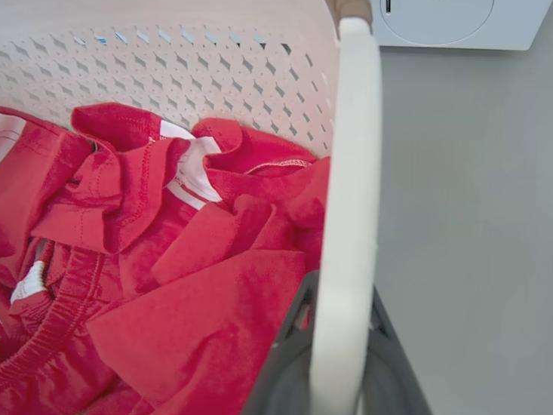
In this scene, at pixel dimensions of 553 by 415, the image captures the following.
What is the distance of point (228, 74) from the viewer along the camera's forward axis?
0.20m

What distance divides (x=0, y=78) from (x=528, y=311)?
32.1cm

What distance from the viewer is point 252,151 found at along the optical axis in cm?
21.4

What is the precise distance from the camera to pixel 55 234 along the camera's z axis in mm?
208

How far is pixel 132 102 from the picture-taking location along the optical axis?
0.23m

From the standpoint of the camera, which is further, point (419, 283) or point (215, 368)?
point (419, 283)

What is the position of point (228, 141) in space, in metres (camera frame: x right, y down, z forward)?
(-0.025, -0.036, 0.217)

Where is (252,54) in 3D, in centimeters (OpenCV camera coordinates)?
(-1.1, -7.3, 19.0)

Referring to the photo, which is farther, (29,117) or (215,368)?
(29,117)

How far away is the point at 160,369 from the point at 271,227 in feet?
0.25

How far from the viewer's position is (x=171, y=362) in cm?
14.7

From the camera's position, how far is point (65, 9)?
7.77 inches

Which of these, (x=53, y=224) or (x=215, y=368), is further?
(x=53, y=224)

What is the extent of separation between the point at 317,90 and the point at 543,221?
0.15 m

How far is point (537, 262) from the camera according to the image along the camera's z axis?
198mm

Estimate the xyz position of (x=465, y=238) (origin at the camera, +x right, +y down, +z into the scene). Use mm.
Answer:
(117, 18, 217)

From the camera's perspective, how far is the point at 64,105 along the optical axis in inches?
9.34

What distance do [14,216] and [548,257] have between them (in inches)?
11.81

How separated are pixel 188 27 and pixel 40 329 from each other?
6.41 inches

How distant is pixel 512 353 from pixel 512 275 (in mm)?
45

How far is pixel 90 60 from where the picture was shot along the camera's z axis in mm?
217
